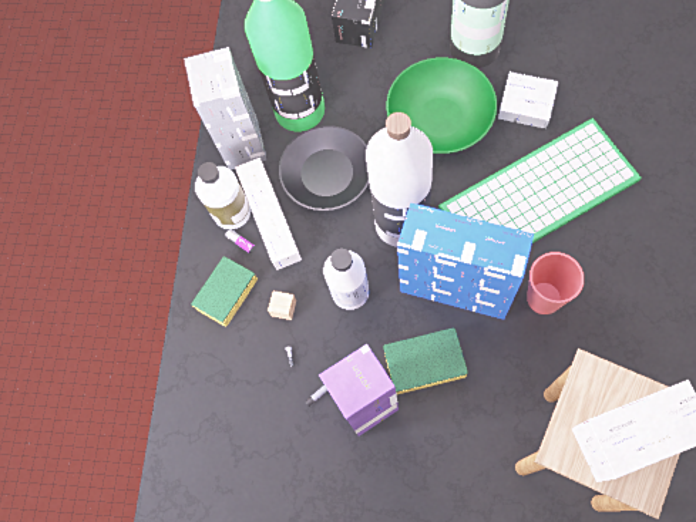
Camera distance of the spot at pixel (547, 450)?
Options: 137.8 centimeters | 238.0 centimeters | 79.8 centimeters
79.8 centimeters
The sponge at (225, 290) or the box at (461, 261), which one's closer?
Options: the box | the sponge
the box
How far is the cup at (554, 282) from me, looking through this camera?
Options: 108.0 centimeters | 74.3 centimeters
108.0 centimeters
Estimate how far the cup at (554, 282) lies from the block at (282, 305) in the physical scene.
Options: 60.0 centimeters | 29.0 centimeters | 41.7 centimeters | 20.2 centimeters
41.7 centimeters
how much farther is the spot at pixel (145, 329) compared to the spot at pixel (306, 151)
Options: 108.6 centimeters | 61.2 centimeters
61.2 centimeters
